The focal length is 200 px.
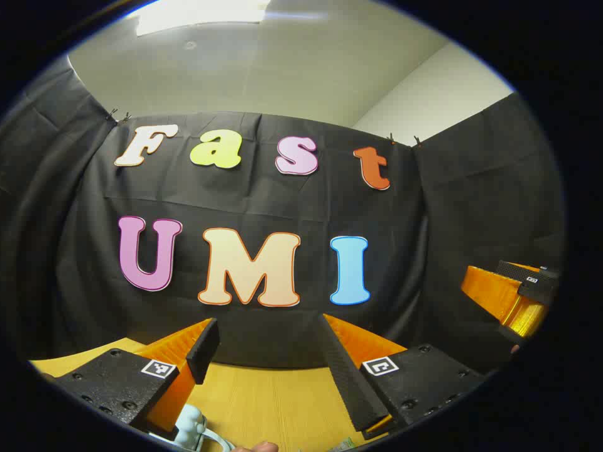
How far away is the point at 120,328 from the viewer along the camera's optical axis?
470 mm

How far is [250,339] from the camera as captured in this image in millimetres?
606

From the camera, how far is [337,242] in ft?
2.529

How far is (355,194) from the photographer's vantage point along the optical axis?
0.854 m

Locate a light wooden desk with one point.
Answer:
[274,402]

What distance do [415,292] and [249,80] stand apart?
7.297 feet

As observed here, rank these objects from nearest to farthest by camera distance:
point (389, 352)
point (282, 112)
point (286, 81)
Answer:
1. point (389, 352)
2. point (286, 81)
3. point (282, 112)

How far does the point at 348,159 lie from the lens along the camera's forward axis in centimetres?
90.4

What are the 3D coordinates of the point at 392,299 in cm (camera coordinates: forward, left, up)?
(70.4, -37.8, -32.4)

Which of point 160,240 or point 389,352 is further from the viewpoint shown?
point 160,240

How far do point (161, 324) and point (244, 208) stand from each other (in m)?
0.611

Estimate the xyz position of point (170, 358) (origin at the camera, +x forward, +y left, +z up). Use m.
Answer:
(0.069, 0.067, -0.083)

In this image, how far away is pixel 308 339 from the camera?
641mm

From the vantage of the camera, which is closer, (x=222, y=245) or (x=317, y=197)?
(x=222, y=245)

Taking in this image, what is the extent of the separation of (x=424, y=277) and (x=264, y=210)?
0.722 metres

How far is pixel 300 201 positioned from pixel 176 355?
736mm

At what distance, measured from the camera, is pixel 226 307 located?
60.8 cm

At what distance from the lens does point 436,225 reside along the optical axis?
768mm
